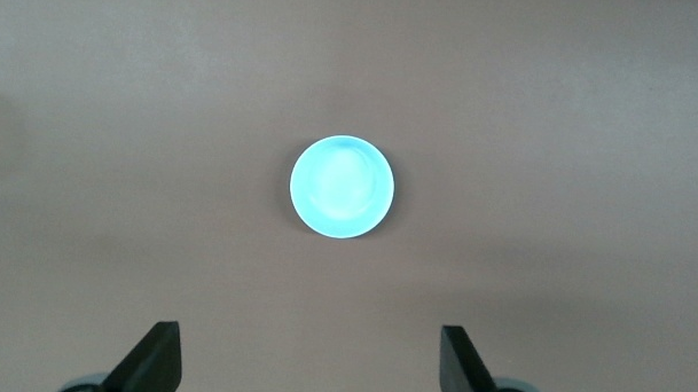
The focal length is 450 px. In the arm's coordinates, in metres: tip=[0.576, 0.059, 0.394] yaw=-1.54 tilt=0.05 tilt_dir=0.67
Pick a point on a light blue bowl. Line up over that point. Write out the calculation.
Light blue bowl: at (342, 182)
Spot straight below the gripper: (341, 197)
Error right in the picture: about 0.002 m
Error up in the picture: about 0.019 m
Picture right, in the arm's axes = (cos(yaw), sin(yaw)) = (cos(-1.54), sin(-1.54)) = (0.031, -1.000)
Picture up, in the arm's axes = (-sin(yaw), cos(yaw)) = (1.000, 0.031)
Move = error right * picture right + error up * picture up = 0.002 * (0.031, -1.000) + 0.019 * (1.000, 0.031) = (0.019, -0.001) m
Goal = tip + move = (0.576, 0.059) + (0.019, -0.001) = (0.595, 0.058) m
Length of the move = sqrt(0.019^2 + (-0.001)^2) = 0.019 m
Already lined up (within 0.02 m)? 0.019 < 0.02, so yes
